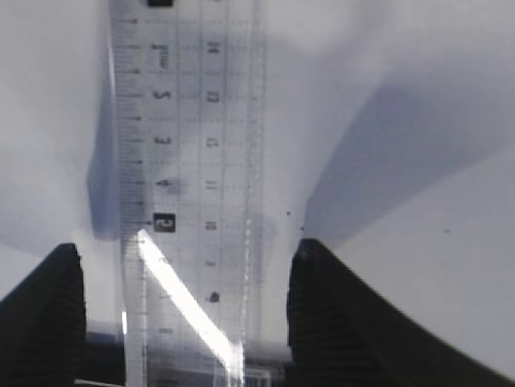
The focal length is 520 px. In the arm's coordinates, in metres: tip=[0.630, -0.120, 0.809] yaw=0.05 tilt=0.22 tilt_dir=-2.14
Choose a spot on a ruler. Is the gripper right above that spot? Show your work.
Ruler: at (185, 115)
Spot straight below the gripper: (185, 232)
Error right in the image ≈ 0.000 m
Error up in the image ≈ 0.032 m
Image right, in the arm's axes = (cos(yaw), sin(yaw)) = (cos(0.05), sin(0.05)) = (0.999, 0.050)
Image up, in the arm's axes = (-sin(yaw), cos(yaw)) = (-0.050, 0.999)
Move = error right × image right + error up × image up = 0.000 × (0.999, 0.050) + 0.032 × (-0.050, 0.999) = (-0.002, 0.032) m
Target = tip + move = (0.630, -0.120) + (-0.002, 0.032) = (0.628, -0.088) m
Distance to move = √((-0.002)² + 0.032²) = 0.032 m
Lined up (within 0.02 m)? 0.032 ≥ 0.02, so no
